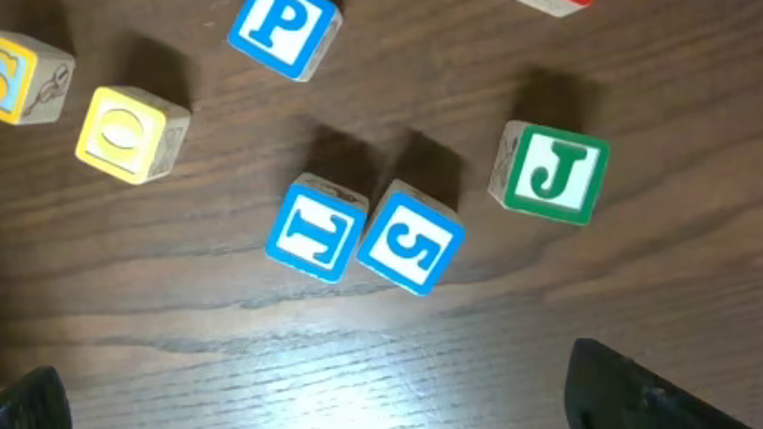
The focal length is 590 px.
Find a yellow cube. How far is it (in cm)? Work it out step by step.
Pixel: (17, 71)
Endpoints: (2, 121), (25, 37)
Span in the image = √((25 − 2)² + (121 − 37)²) = 87 px
Actual span ≈ 3.4 cm
Depth = focal length × actual span / span in the image = 590 × 3.4 / 87 = 23.1 cm
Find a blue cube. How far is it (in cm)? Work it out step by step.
Pixel: (287, 26)
Endpoints: (246, 3), (326, 49)
Span in the image = √((326 − 246)² + (49 − 3)²) = 92 px
Actual span ≈ 3.3 cm
Depth = focal length × actual span / span in the image = 590 × 3.3 / 92 = 21.2 cm
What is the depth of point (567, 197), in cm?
20.2
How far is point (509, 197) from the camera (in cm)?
20.5
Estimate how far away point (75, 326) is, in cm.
27.3
